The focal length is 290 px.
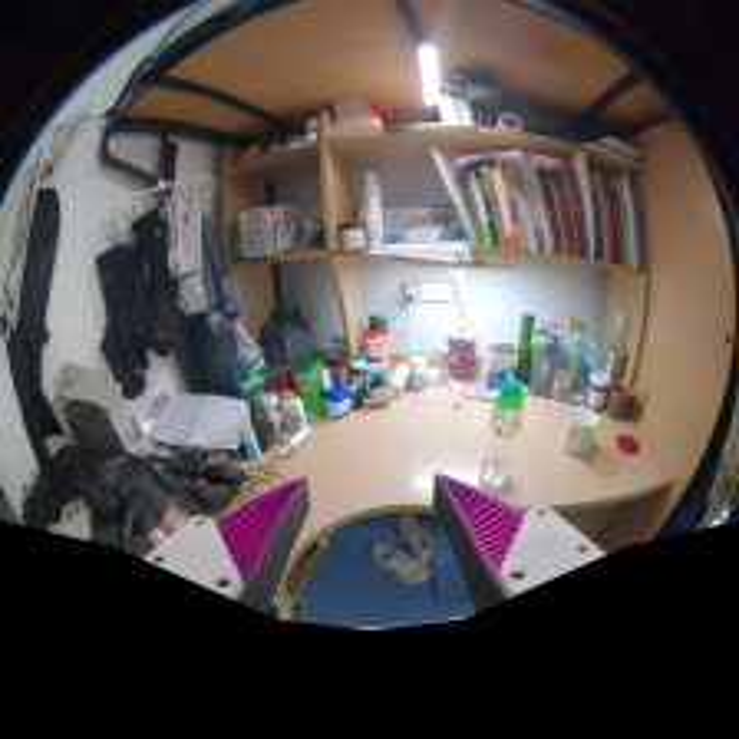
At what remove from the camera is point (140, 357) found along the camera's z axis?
552 mm

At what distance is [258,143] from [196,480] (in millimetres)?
1055

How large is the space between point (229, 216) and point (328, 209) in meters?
0.375

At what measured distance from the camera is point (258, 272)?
1006 millimetres

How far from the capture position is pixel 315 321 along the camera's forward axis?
123.6 centimetres

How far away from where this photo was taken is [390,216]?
0.877 m

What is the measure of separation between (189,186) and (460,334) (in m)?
1.091

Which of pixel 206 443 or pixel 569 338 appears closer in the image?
pixel 206 443

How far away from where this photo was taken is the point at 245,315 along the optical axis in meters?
0.954

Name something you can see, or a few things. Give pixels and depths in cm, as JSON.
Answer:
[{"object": "tall dark green bottle", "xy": [522, 351], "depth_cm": 88.1}, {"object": "wooden worktop", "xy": [397, 447], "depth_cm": 69.6}, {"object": "green cap", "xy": [509, 404], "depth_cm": 46.9}]

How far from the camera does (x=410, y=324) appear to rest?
1154 mm

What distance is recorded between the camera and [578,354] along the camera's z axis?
0.800 metres

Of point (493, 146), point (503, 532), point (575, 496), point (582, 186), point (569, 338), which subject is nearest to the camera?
point (503, 532)

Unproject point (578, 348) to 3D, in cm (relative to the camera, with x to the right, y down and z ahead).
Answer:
(71.6, -6.9, 79.6)

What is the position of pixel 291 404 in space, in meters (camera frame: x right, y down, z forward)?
(-0.211, 0.097, 0.762)

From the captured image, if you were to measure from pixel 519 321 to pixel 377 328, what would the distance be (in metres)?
0.578

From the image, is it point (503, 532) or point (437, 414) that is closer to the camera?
point (503, 532)

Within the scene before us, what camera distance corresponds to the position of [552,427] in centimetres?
68.4
